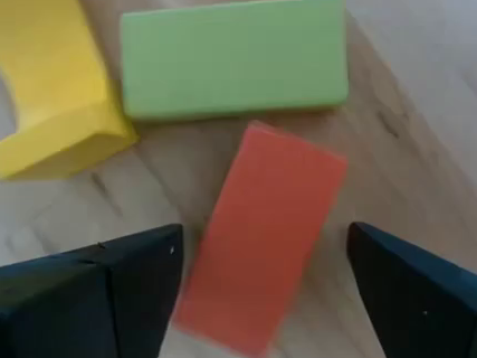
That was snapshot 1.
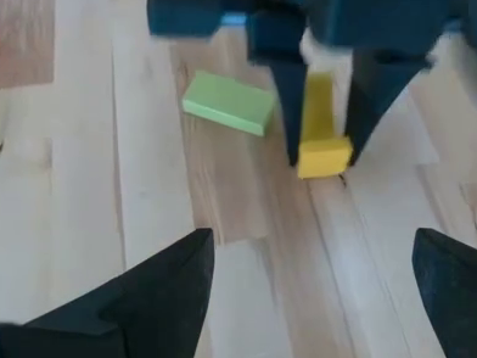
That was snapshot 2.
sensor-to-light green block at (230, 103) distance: 27.6 centimeters.
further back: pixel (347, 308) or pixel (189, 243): Pixel (347, 308).
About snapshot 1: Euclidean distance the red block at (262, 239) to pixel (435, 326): 4.3 centimeters.
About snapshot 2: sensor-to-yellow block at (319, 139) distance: 23.7 centimeters.
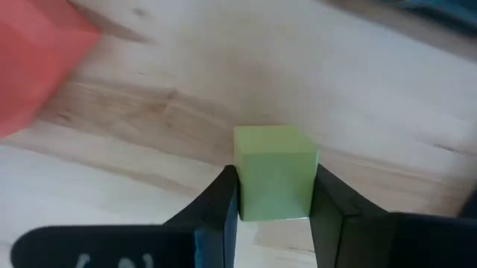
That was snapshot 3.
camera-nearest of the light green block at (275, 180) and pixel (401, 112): The light green block at (275, 180).
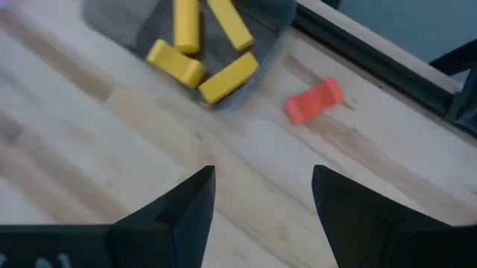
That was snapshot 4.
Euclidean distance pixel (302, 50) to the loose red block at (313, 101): 7.1 centimeters.
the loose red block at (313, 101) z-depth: 27.4 centimeters.
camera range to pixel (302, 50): 29.8 centimeters.
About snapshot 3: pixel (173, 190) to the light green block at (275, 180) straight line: 6.3 centimeters.
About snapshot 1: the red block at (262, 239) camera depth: 9.5 centimeters.
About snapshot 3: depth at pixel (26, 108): 10.6 centimeters.
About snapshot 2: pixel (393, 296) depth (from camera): 22.9 centimeters.
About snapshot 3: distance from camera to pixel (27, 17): 9.4 centimeters.
